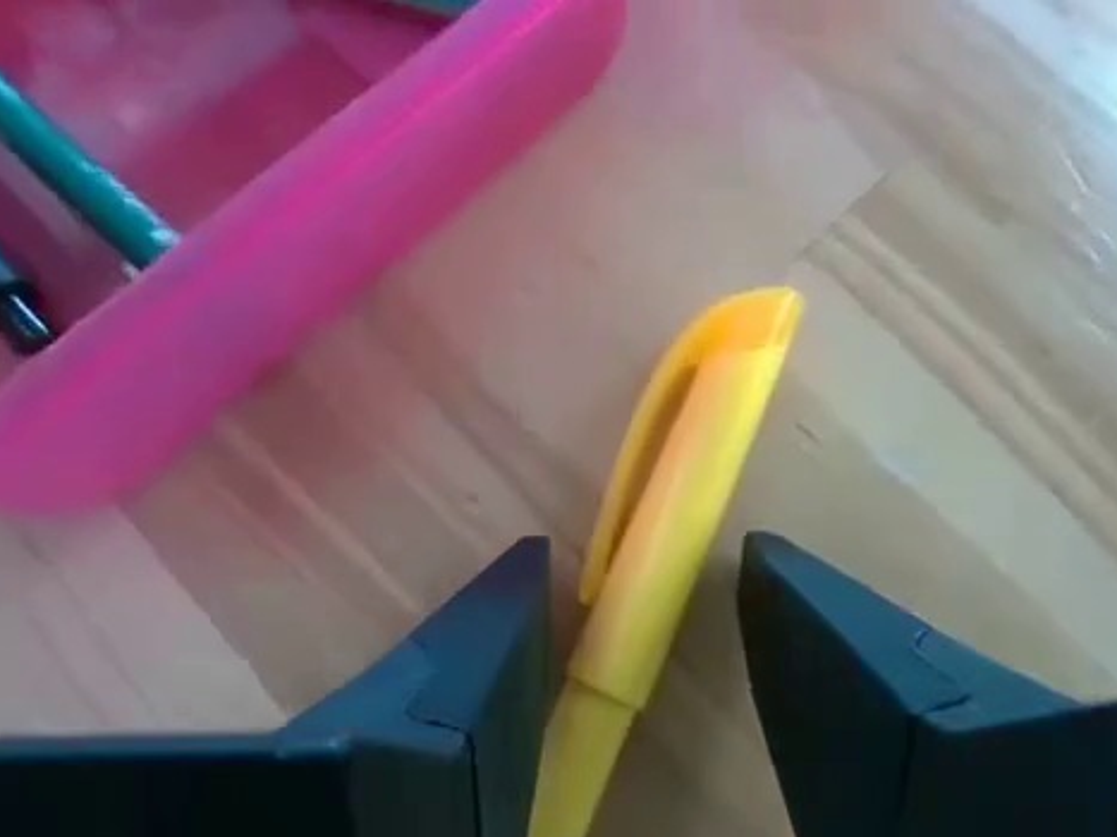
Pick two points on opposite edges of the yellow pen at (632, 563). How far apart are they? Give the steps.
True size ≈ 1.5 cm
Edge pixels: (592, 548), (692, 587)
Size in the image = √((692 − 592)² + (587 − 548)²) = 107 px
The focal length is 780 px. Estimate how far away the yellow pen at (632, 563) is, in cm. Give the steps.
Distance = focal length × true size / size in the image = 780 × 1.5 / 107 = 10.9 cm
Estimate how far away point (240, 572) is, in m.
0.115
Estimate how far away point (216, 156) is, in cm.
12.9
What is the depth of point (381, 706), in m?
0.061
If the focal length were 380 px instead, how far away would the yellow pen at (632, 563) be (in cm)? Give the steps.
Distance = focal length × true size / size in the image = 380 × 1.5 / 107 = 5.3 cm
